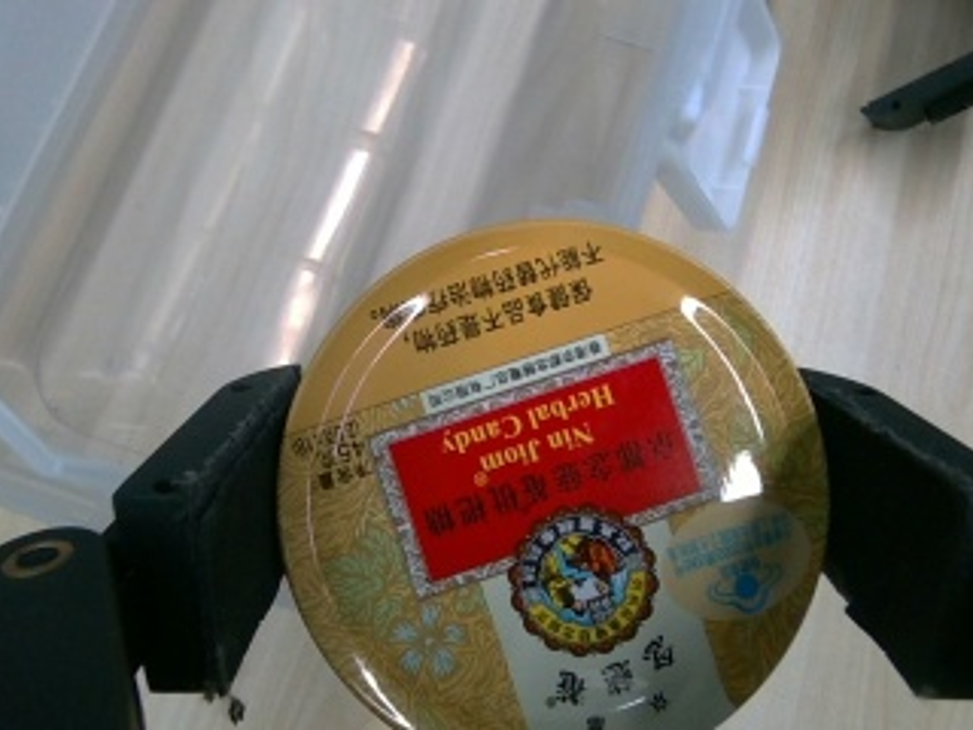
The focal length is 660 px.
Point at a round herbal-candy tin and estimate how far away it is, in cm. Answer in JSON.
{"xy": [551, 488], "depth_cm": 8.0}
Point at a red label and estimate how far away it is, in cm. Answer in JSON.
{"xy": [585, 445], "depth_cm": 8.0}
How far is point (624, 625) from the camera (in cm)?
7.9
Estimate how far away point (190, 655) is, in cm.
6.9
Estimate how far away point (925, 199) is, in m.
0.26
